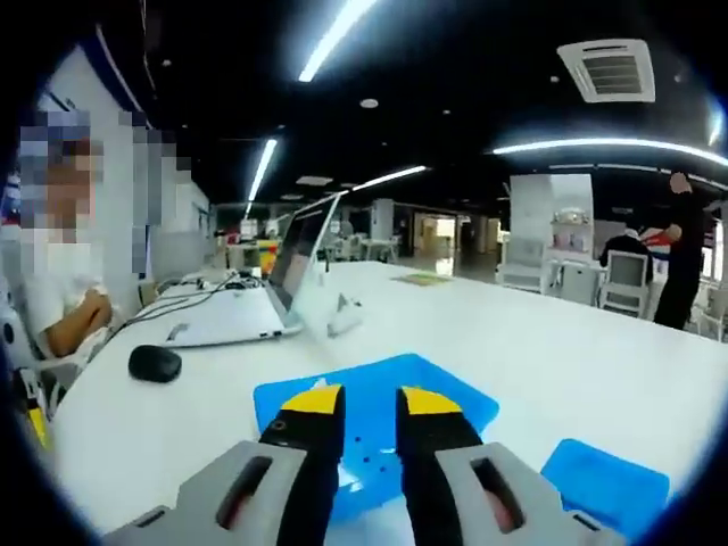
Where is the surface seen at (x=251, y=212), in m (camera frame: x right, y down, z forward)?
(-2.775, -1.492, 5.061)

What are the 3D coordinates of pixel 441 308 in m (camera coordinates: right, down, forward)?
(0.182, 0.084, 0.583)

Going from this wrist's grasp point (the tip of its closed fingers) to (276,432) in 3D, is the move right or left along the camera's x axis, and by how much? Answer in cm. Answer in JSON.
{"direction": "left", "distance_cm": 4.2}

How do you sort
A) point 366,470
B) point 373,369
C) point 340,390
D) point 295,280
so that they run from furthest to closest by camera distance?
1. point 295,280
2. point 373,369
3. point 366,470
4. point 340,390

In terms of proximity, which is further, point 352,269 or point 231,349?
point 352,269

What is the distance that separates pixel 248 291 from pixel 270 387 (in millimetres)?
545

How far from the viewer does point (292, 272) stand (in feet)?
1.496

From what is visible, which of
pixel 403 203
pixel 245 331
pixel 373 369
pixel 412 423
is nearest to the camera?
pixel 412 423

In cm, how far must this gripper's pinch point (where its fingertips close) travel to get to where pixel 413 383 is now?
11.9

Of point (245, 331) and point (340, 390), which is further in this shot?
point (245, 331)

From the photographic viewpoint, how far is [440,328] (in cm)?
45.2

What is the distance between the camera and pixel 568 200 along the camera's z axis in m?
2.558

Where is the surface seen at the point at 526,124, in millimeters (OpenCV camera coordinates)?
(2139, -2065, 2284)

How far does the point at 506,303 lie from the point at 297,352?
580 millimetres

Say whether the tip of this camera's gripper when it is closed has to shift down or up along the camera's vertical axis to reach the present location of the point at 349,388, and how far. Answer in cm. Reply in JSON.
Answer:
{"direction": "down", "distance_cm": 5.0}

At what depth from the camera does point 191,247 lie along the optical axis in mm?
1490

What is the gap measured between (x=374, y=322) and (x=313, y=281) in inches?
17.74

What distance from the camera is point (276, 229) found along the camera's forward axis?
5.057m

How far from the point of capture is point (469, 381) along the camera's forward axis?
0.267 meters

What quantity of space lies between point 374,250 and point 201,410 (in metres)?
4.897

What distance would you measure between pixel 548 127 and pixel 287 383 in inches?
151.02

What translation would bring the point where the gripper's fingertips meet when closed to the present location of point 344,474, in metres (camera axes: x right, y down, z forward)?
(-0.031, 0.096, 0.007)

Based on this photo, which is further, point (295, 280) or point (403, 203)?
point (403, 203)

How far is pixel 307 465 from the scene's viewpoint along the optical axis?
5.1cm

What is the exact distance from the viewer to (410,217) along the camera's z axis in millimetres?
4896

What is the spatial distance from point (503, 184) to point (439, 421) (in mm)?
5755

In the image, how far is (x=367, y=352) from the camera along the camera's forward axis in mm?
358
